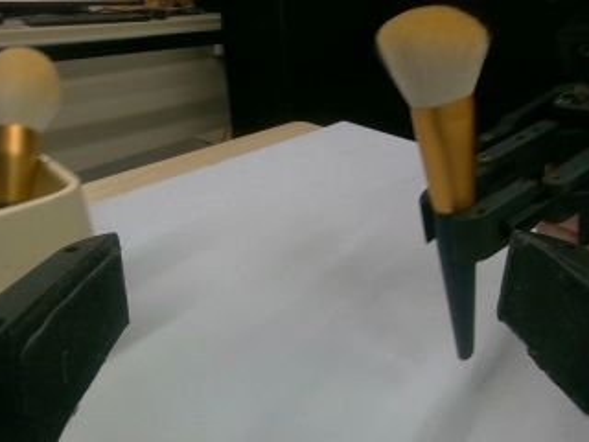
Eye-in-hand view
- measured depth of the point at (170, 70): 162.2 cm.
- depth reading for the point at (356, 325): 28.7 cm.
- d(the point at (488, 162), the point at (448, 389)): 13.9 cm.
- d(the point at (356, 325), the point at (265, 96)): 133.2 cm.
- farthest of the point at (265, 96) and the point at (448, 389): The point at (265, 96).
